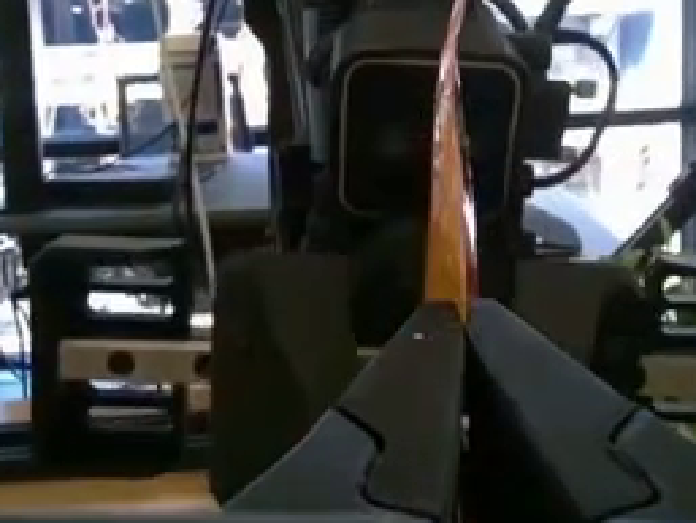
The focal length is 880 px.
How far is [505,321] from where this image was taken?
0.318ft

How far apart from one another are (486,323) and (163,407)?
0.144 metres

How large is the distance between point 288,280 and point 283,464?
13.6 cm

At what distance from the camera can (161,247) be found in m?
0.229

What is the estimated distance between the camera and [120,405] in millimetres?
221

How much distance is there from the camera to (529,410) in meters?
0.075

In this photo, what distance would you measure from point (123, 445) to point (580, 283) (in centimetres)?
11.8

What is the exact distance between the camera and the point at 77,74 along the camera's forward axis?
307.1 centimetres

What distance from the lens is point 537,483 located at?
2.80 inches

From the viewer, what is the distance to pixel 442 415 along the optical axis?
74 millimetres

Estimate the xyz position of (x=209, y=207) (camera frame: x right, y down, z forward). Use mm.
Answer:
(-150, -61, 965)

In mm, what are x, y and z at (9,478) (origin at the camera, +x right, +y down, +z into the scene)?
(-252, 160, 678)

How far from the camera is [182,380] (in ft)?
0.727

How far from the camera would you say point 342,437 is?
70 mm

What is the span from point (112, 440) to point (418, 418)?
166 millimetres

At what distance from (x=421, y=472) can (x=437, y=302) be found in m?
0.043

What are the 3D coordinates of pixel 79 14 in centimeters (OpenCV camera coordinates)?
(-93.4, -86.1, 302.8)

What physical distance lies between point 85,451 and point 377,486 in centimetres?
17.6
